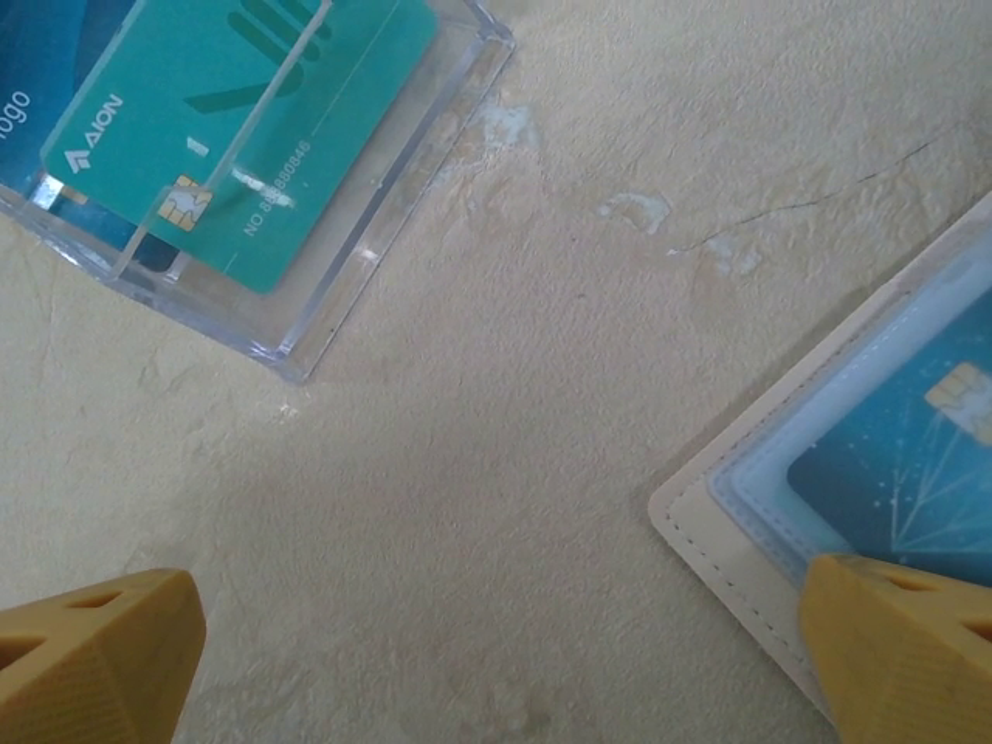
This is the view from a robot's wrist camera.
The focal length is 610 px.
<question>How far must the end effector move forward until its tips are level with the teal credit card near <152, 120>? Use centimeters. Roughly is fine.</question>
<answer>7 cm</answer>
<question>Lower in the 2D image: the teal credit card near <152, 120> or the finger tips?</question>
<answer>the finger tips</answer>
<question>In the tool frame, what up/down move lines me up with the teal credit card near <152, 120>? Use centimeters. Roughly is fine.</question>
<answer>6 cm up</answer>
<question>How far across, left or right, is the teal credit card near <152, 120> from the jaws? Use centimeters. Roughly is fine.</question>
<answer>8 cm to the left</answer>
